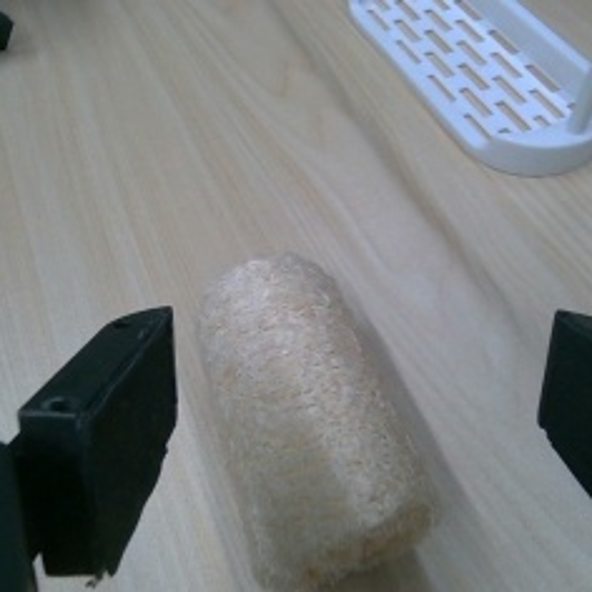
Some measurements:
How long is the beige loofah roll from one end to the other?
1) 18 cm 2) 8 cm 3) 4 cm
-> 2)
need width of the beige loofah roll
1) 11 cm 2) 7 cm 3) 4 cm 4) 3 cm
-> 3)
